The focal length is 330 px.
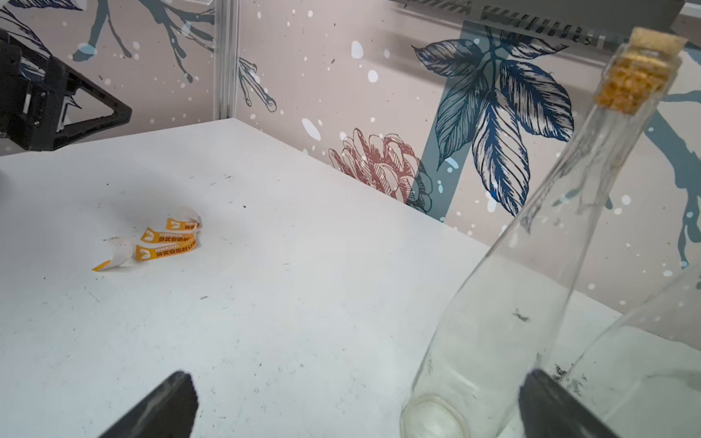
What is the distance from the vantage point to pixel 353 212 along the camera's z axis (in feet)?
2.02

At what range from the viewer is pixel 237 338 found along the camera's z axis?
36.0 centimetres

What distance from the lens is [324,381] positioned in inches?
13.48

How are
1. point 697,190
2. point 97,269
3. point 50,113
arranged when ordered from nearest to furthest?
point 50,113 < point 97,269 < point 697,190

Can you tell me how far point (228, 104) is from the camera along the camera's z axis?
0.88 metres

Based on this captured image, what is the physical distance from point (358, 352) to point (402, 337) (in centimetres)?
6.2

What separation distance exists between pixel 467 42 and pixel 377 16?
18.5cm

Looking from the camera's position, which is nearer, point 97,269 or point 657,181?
point 97,269

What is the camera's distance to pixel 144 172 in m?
0.57

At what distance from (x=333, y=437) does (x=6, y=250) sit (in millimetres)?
409

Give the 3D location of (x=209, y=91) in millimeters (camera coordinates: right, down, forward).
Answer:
(-366, -311, 851)

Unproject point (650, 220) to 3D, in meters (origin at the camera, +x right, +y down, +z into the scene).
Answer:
(0.474, 0.001, 0.513)

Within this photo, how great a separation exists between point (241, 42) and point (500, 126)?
2.104 ft

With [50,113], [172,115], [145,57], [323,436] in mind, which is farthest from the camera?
[172,115]

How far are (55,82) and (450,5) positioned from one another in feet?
1.43

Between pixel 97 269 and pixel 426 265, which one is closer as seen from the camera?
pixel 97 269

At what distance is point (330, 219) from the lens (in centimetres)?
58.2

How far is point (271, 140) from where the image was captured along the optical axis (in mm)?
801

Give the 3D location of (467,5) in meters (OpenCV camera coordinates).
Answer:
(0.152, -0.260, 0.413)

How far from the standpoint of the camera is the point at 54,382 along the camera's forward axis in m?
0.29

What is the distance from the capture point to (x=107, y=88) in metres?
0.66

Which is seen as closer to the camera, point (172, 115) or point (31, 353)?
point (31, 353)

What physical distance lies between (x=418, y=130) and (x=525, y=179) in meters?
0.22
